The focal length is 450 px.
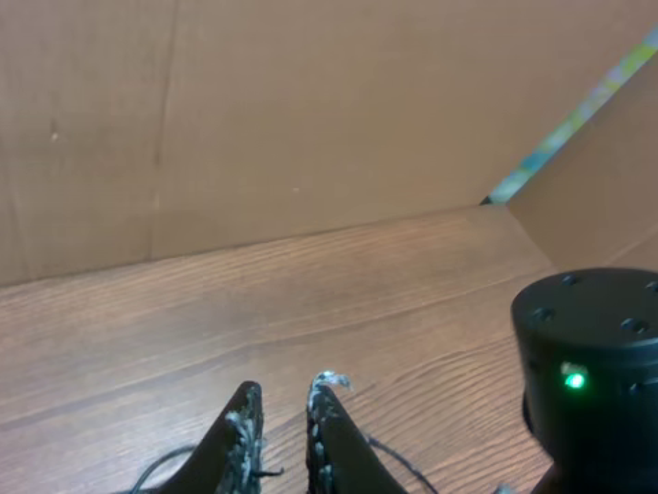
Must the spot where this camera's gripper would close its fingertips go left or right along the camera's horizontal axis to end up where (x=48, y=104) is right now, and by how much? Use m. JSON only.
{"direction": "left", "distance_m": 0.233}

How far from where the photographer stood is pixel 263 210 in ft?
2.051

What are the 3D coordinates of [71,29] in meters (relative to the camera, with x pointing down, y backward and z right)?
(-0.168, -0.326, -0.199)

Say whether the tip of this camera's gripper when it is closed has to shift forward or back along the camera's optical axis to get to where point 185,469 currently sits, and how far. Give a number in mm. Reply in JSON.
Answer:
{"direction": "back", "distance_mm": 37}

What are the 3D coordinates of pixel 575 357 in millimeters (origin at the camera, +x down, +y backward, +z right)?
(36, -150, 79)

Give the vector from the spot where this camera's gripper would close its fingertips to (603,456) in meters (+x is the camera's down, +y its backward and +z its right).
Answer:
(0.037, -0.063, 0.102)

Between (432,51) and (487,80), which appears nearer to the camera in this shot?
(432,51)

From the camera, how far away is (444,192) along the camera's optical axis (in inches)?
32.89

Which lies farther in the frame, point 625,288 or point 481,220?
point 481,220

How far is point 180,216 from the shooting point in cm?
55.5

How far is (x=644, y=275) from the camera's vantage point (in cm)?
17.4

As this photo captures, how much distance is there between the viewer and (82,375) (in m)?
0.478

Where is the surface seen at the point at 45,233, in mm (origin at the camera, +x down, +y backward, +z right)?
(-15, -474, -318)

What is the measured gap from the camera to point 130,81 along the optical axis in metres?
0.383

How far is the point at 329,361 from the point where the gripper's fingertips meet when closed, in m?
0.524

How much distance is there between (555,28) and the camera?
590 millimetres

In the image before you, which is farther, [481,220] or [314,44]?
[481,220]

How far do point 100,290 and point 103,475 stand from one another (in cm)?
22.0

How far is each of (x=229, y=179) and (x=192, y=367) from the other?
0.234 metres

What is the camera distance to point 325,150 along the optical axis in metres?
0.581

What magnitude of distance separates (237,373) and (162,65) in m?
0.360

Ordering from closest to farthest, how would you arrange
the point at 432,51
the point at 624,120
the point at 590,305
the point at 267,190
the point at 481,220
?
the point at 590,305 < the point at 432,51 < the point at 267,190 < the point at 624,120 < the point at 481,220

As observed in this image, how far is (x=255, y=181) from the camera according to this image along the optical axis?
56.9cm

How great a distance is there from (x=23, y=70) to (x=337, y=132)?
1.125 feet

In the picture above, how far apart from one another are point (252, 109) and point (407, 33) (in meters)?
0.185

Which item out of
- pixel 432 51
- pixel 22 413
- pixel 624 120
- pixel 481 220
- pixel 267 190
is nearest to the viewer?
pixel 22 413

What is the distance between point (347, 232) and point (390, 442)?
339mm
